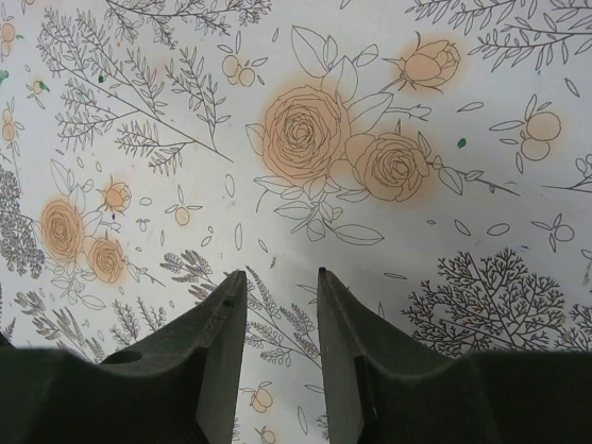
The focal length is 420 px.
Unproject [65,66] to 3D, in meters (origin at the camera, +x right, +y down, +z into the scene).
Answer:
(-0.133, -0.090, 0.236)

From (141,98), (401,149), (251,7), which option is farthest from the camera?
(141,98)

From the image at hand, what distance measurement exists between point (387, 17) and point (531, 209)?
0.290 feet

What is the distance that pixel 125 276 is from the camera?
0.234m

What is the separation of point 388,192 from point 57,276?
0.216 meters

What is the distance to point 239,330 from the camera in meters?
0.122

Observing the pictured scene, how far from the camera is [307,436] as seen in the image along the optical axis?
19.5 centimetres

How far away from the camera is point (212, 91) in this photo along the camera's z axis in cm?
19.6

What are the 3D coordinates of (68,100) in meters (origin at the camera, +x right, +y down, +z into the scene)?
(-0.132, -0.071, 0.238)

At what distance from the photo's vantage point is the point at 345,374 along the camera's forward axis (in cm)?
7.8

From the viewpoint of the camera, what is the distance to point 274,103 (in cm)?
18.3

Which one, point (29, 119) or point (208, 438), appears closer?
point (208, 438)

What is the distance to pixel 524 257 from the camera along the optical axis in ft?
0.487

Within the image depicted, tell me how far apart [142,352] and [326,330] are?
0.178ft

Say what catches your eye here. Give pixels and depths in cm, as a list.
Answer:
- floral cloth (370, 96): 16.5 cm

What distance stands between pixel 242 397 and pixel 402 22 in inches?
7.23

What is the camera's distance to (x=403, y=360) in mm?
72
